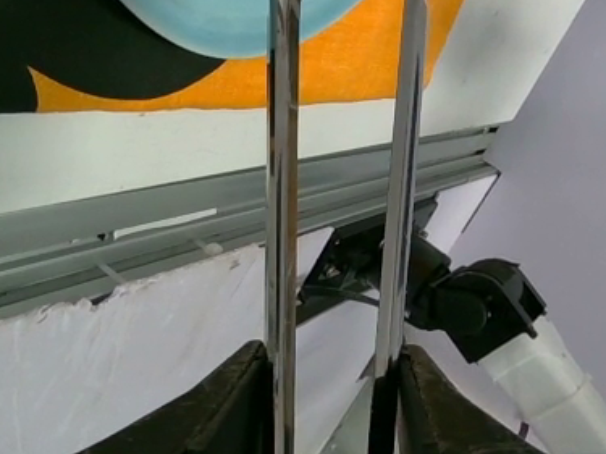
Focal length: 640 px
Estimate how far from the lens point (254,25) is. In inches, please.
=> It's 10.2 in away.
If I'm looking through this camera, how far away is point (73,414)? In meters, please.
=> Looks like 0.343 m.
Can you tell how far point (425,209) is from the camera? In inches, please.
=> Its depth is about 24.4 in.
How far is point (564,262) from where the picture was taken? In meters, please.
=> Looks like 0.761 m.
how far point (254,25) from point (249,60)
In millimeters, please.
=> The distance is about 17 mm.
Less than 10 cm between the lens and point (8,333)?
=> No.
